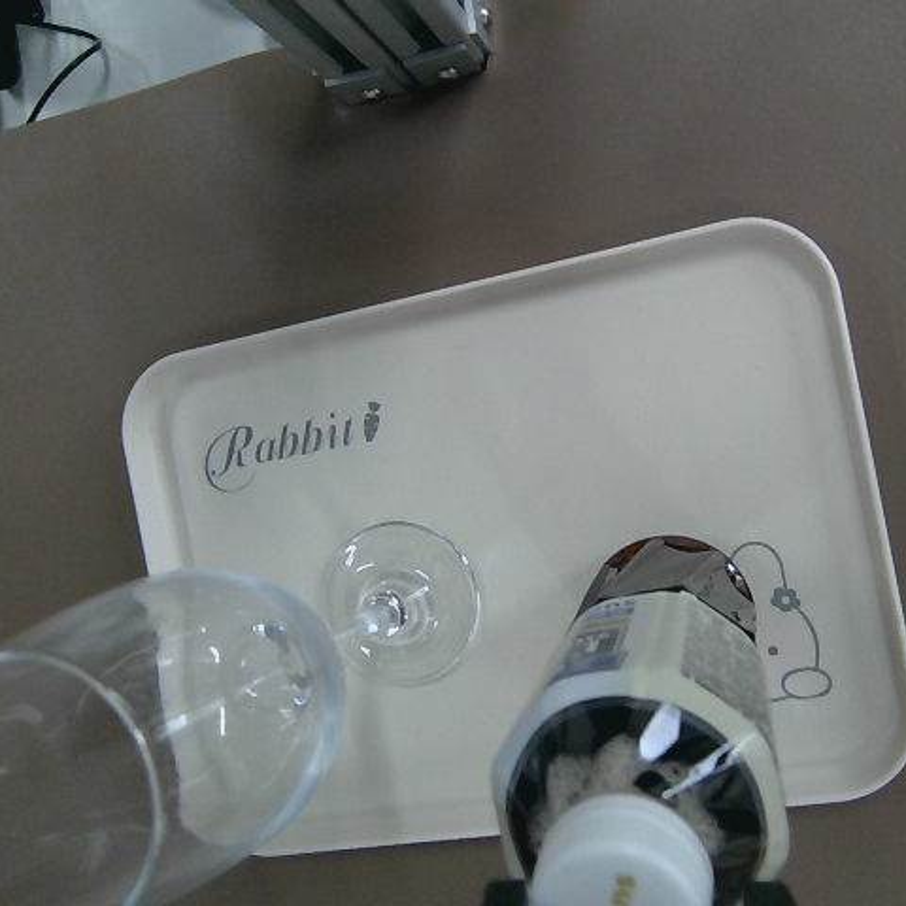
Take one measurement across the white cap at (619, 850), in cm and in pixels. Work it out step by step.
Real size ≈ 2.9 cm
Edge pixels: (540, 850), (704, 850)
Apparent size = 704 − 540 = 164 px
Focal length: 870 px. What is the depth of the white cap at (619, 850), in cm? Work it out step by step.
Distance = focal length × real size ÷ apparent size = 870 × 2.9 ÷ 164 = 15.4 cm
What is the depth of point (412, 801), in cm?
37.1
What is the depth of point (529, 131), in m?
0.35
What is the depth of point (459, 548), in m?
0.36
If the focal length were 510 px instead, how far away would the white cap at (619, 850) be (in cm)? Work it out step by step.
Distance = focal length × real size ÷ apparent size = 510 × 2.9 ÷ 164 = 9.0 cm
